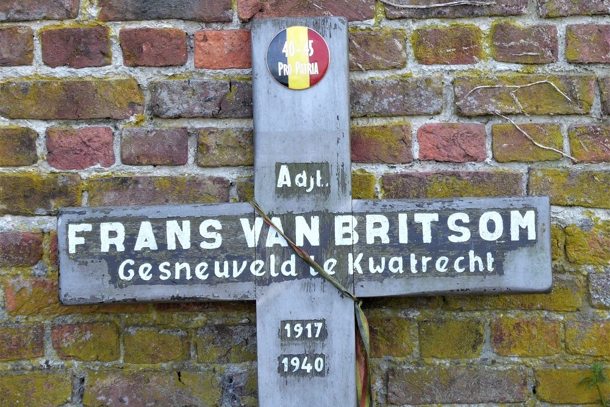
The direct distance between the red brick at pixel column 157, row 190 and the round enamel badge at pixel column 297, row 57 works out to 261 mm.
Physically, the red brick at pixel column 157, row 190 is about 186 mm in length.
The round enamel badge at pixel column 297, row 57 has a width of 77 mm.
